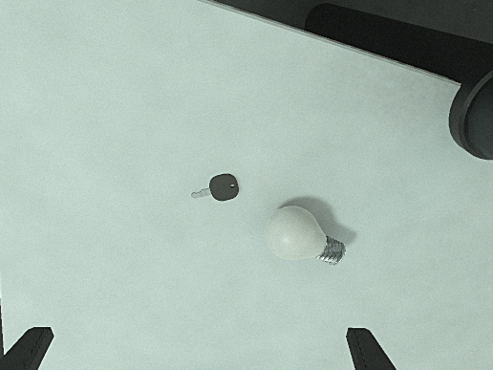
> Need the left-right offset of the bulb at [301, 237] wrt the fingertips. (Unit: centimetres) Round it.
I'd say 7 cm to the right.
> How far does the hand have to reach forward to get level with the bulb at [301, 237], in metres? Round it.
Close to 0.21 m.
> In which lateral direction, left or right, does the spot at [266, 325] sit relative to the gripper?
I'd say right.
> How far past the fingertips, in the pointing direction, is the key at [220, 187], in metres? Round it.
0.25 m more.
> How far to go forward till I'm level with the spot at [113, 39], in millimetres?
251 mm more.
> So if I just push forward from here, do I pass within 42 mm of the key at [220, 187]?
No.
